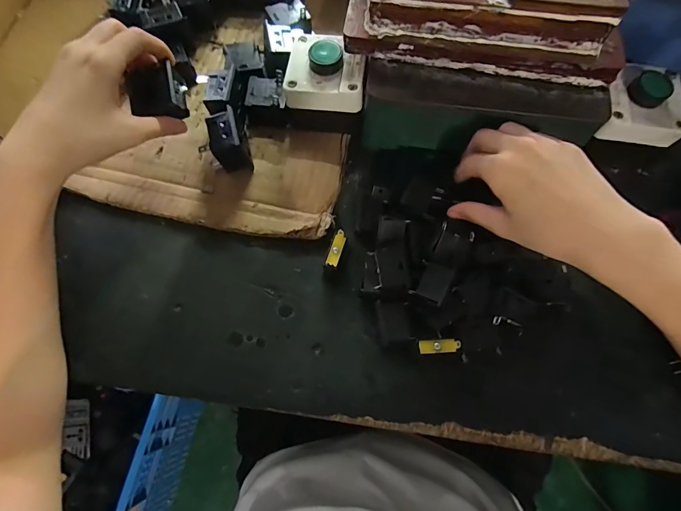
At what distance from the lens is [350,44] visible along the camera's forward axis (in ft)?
1.001

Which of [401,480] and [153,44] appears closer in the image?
[153,44]

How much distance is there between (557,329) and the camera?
11.61 inches

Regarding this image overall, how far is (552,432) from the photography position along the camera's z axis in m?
0.274

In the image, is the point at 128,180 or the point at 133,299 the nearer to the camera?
the point at 133,299

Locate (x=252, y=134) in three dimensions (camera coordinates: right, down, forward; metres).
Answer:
(-0.084, -0.115, 0.356)

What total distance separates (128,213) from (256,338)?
0.531 ft

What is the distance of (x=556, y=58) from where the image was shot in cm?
28.7

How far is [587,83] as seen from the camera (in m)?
0.292

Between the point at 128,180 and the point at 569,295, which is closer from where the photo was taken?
the point at 569,295

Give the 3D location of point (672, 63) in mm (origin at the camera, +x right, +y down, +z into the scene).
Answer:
(306, -177, 343)

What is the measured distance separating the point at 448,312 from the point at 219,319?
18.3cm

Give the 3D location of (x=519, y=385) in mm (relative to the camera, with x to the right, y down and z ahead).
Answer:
(137, 99, 285)

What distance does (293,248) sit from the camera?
321 mm

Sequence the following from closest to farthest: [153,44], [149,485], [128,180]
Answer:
[153,44] < [128,180] < [149,485]

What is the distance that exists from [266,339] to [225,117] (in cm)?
19.1

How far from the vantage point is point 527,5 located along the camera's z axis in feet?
0.861

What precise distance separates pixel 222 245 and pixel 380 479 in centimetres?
26.1

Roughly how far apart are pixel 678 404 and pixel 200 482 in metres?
0.973

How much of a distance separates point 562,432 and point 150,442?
678 mm

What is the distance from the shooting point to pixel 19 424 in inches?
9.62

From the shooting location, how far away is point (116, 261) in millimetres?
315

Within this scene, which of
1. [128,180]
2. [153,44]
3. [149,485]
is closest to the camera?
[153,44]
